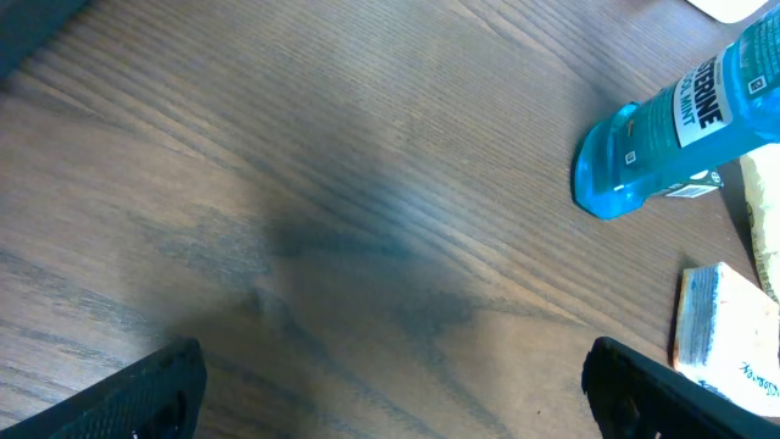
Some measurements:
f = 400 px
How far are the pincers' tips from the blue bottle @ column 670, row 135 in inches? Return JSON.
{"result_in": 7.4}
